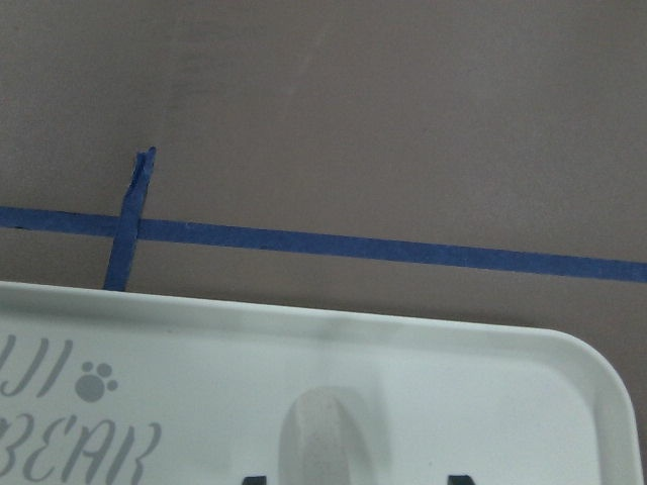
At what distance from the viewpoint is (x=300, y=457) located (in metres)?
0.18

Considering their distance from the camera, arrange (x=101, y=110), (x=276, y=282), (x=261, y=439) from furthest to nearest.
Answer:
1. (x=101, y=110)
2. (x=276, y=282)
3. (x=261, y=439)

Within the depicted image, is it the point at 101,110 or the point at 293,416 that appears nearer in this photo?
the point at 293,416

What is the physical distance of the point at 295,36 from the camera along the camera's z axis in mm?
252

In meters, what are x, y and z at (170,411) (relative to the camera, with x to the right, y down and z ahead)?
(-0.061, 0.066, 0.188)

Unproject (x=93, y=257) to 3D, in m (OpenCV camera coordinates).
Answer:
(-0.102, 0.005, 0.207)

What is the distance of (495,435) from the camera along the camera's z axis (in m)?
0.19

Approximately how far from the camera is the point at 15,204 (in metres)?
0.21

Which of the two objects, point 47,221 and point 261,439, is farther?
point 47,221

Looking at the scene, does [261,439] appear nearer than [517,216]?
Yes

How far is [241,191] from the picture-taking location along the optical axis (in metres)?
0.22

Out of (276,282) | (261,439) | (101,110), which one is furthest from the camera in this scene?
(101,110)

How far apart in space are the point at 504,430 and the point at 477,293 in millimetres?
58

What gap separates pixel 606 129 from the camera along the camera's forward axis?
0.24 meters

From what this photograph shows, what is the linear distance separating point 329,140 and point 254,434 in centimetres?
13.8

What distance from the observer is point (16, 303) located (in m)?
0.19

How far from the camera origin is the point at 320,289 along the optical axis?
20.8cm

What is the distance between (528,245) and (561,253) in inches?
0.63

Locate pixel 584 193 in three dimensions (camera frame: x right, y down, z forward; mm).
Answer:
(128, -25, 230)

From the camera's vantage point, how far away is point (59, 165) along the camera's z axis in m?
0.22

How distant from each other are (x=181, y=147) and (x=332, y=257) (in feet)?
0.30

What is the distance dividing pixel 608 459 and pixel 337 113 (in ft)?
0.63

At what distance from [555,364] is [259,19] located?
22.5 centimetres
